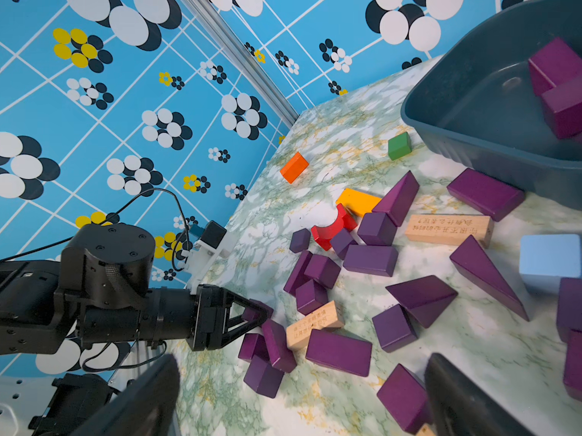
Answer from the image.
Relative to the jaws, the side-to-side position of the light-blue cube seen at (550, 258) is 17 centimetres to the right.
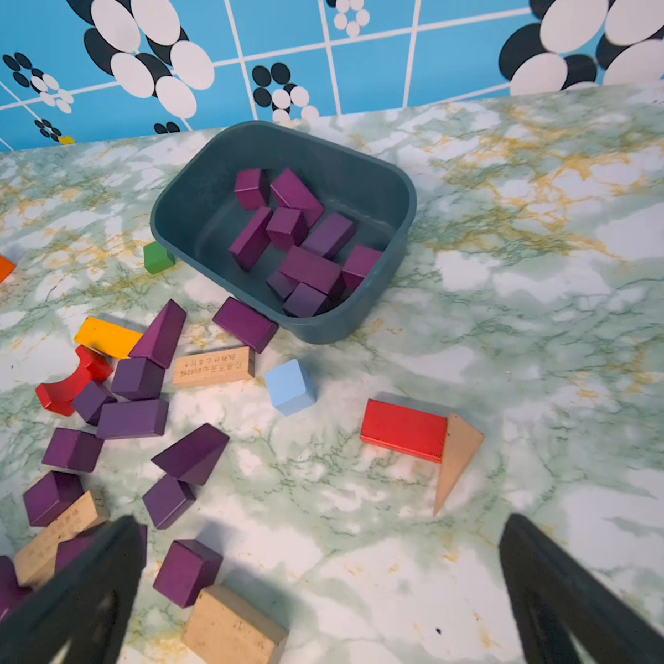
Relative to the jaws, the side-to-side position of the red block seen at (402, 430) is 7 centimetres to the right.
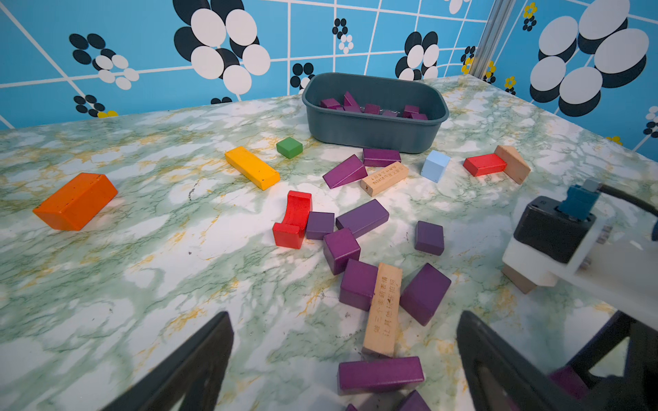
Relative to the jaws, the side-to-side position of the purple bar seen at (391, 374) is 4 centimetres to the right.
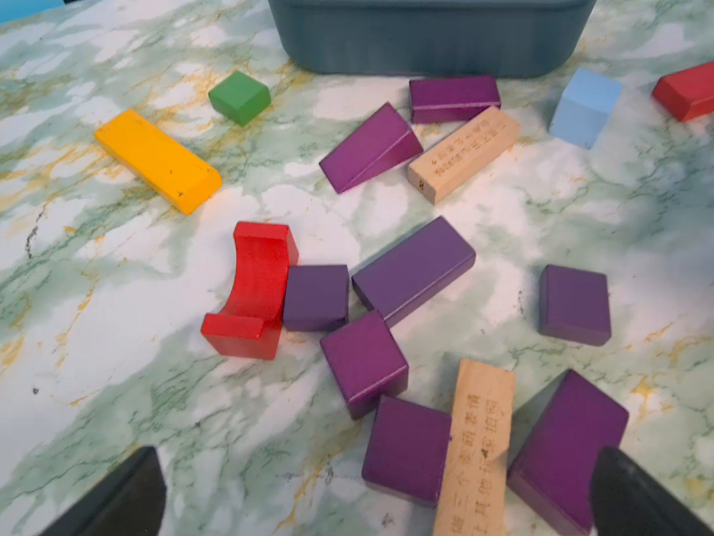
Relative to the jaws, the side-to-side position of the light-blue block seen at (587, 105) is 13 centimetres to the right.
